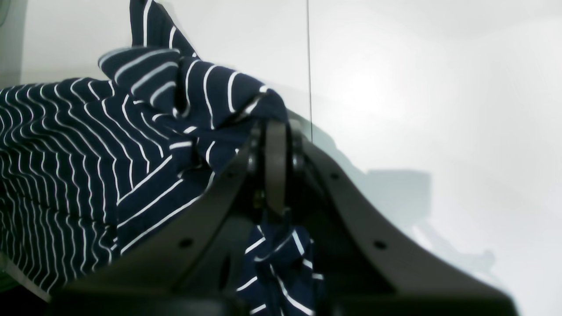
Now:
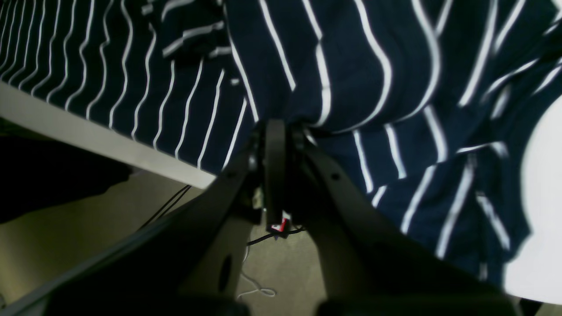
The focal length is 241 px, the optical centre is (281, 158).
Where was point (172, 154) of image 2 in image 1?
out of view
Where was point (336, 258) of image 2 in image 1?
on the gripper
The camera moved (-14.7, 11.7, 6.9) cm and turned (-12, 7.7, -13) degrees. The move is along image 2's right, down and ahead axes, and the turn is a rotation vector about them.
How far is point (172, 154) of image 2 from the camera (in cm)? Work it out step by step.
Match in image 1: out of view, so can't triangulate
Estimated depth ≈ 24.7 cm
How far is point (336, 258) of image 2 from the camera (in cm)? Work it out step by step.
Match in image 1: it moves with the camera, so can't triangulate
Estimated depth ≈ 7.0 cm
